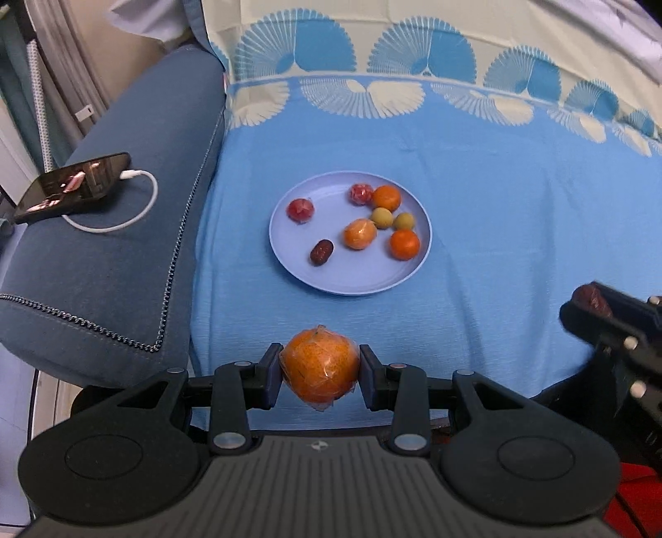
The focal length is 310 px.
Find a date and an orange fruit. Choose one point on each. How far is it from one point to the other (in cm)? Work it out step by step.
Date: pixel (322, 251), depth ≈ 35.5 cm
Orange fruit: pixel (405, 245), depth ≈ 34.6 cm
Gap in the image plane ≈ 9.6 cm
Depth gap = 35.5 − 34.6 = 0.9 cm
Distance = √(gap in the image plane² + depth gap²) = √(9.6² + 0.9²) = 9.6 cm
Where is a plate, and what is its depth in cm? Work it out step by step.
Pixel: (350, 271)
Edge pixels: (269, 233), (431, 233)
Apparent size = 431 − 269 = 162 px
Real size ≈ 19.8 cm
Depth = focal length × real size / apparent size = 310 × 19.8 / 162 = 37.9 cm
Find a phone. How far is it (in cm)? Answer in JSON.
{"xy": [79, 178], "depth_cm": 24.0}
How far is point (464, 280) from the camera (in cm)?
34.2
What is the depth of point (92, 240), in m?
0.225
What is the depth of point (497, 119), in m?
0.529
